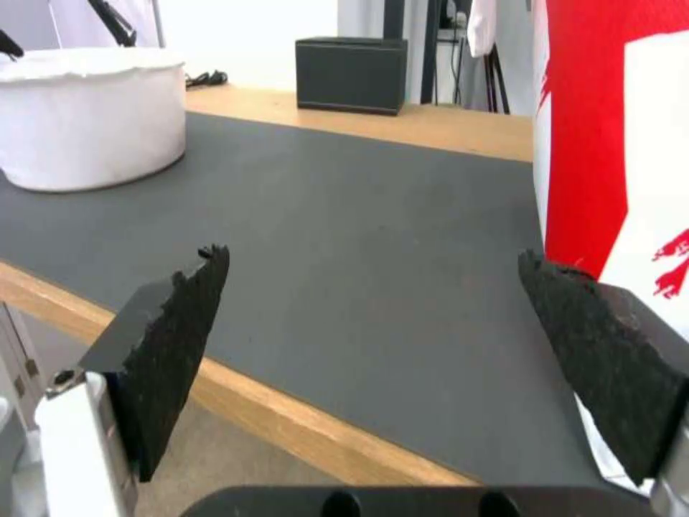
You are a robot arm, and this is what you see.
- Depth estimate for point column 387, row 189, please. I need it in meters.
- 0.407 meters, roughly.
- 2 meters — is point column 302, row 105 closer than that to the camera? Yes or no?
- Yes
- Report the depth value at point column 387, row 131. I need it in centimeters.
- 59.1 centimeters, roughly.
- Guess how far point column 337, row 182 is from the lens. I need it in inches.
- Roughly 16.6 inches.
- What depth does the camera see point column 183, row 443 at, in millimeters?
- Its depth is about 1163 millimeters.
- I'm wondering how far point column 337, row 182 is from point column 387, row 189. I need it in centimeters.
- Somewhere around 6.1 centimeters.
